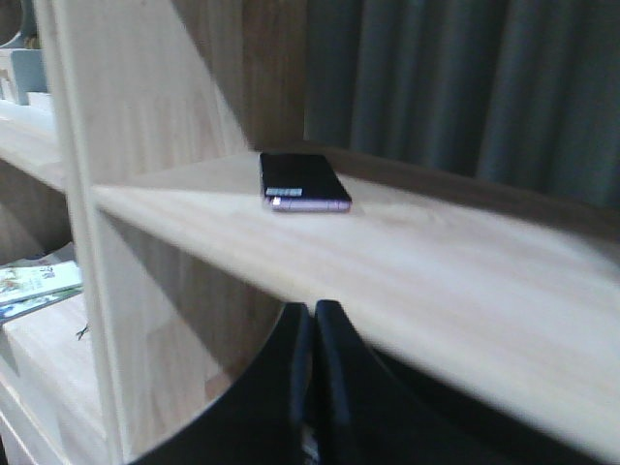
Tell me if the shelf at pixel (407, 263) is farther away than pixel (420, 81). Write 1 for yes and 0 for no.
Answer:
0
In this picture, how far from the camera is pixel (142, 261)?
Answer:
Around 50.3 cm.
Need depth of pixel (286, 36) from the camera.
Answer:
Around 57.1 cm.
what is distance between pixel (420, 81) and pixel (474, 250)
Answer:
Around 35.1 cm.
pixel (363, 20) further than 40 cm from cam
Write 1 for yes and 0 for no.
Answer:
1
